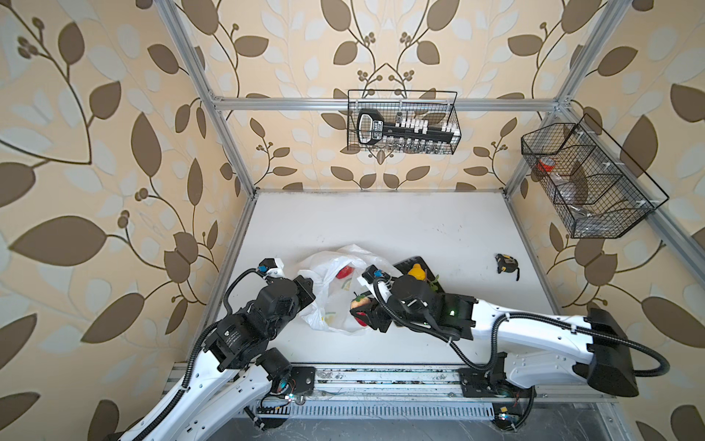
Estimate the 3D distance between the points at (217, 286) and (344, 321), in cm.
51.0
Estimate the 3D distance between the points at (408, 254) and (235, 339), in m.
0.683
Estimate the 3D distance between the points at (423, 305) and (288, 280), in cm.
27.1
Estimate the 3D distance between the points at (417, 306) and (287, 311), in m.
0.254
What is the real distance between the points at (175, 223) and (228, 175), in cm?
36.8
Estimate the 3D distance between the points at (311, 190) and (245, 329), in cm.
84.2
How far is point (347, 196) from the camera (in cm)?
122.4
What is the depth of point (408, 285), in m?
0.539
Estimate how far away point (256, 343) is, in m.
0.478
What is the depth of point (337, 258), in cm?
74.3
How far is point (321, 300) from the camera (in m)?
0.727
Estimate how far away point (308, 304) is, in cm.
63.4
